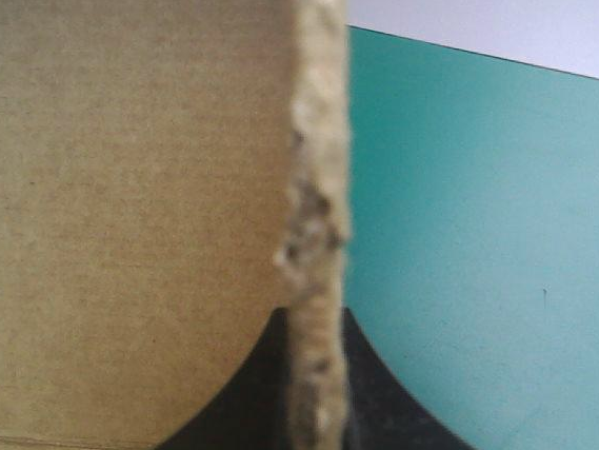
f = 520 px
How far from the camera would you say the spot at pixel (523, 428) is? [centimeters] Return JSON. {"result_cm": 36.7}
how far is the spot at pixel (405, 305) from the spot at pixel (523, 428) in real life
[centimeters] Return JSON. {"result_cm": 11.9}
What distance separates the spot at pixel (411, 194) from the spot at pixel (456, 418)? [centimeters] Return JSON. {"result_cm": 19.0}
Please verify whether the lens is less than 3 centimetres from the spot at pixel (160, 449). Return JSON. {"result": false}
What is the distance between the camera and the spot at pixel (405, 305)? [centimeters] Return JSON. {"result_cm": 42.8}
